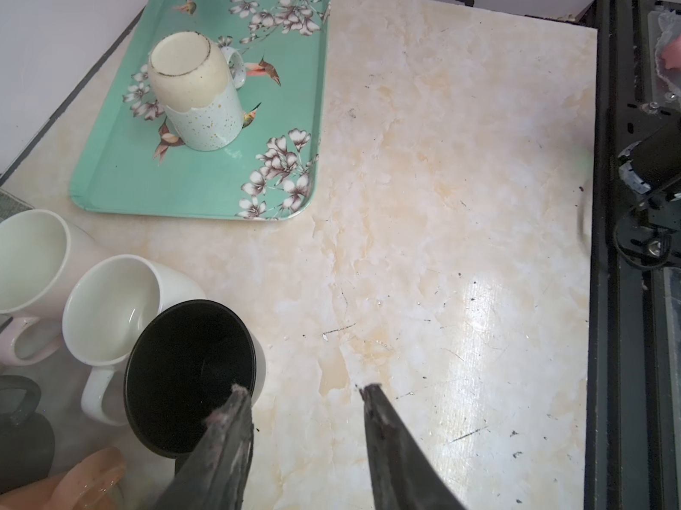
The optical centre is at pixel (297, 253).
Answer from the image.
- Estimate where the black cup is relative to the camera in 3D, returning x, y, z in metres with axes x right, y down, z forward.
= (-0.099, 0.094, 0.260)
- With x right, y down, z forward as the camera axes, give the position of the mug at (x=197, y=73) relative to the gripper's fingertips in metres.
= (-0.110, -0.218, 0.206)
